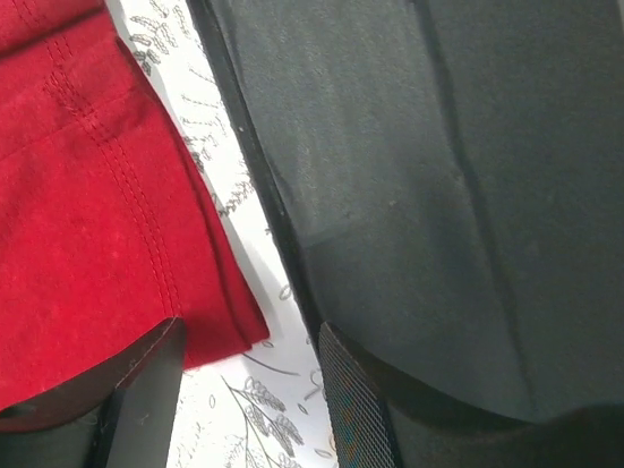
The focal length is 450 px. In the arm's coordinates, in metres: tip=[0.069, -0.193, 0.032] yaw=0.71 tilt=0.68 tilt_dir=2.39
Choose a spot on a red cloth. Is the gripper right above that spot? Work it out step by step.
Red cloth: pixel (61, 227)
Going straight down, the gripper lands at: (253, 315)
Error right in the image: about -0.071 m
Error up in the image: about 0.032 m
Image right, in the arm's axes = (cos(yaw), sin(yaw)) = (cos(0.71), sin(0.71)) = (0.758, 0.652)
Image up, in the arm's axes = (-sin(yaw), cos(yaw)) = (-0.652, 0.758)
Move = error right * image right + error up * image up = -0.071 * (0.758, 0.652) + 0.032 * (-0.652, 0.758) = (-0.075, -0.022) m
New position = tip + move = (0.069, -0.193) + (-0.075, -0.022) = (-0.006, -0.215) m
Distance to move = sqrt((-0.075)^2 + (-0.022)^2) = 0.078 m
Lined up (within 0.02 m)? 0.078 >= 0.02, so no
